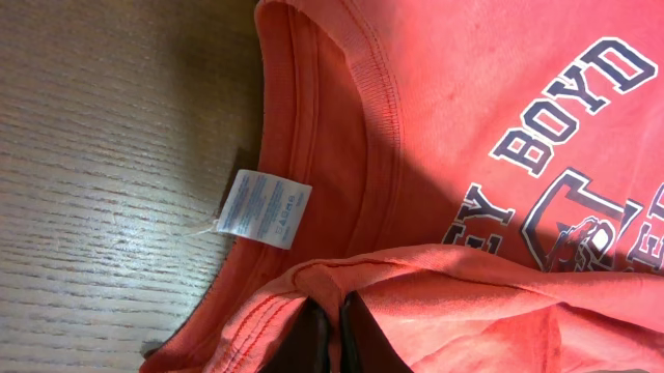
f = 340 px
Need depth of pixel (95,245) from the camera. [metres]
Roughly 0.139 metres.
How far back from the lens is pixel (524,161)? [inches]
Roughly 8.0 inches from the viewpoint.
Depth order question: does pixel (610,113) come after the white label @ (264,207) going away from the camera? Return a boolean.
True
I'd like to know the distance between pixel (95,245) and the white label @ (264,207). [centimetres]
I'd say 7.1 centimetres.
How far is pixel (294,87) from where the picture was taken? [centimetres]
It's about 14.9 centimetres away.
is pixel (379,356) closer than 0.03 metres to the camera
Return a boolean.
False
